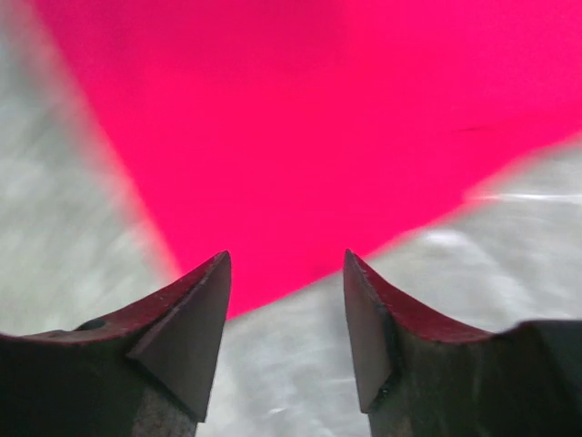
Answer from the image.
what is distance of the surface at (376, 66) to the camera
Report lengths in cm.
Around 23.2 centimeters
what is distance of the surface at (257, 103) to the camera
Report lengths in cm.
Around 23.8 centimeters
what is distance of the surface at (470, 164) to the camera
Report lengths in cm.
Around 24.4 centimeters
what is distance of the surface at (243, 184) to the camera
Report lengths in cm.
Around 24.7 centimeters
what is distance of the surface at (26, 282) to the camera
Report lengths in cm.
Around 25.9 centimeters
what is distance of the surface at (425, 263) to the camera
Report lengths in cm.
Around 26.1 centimeters
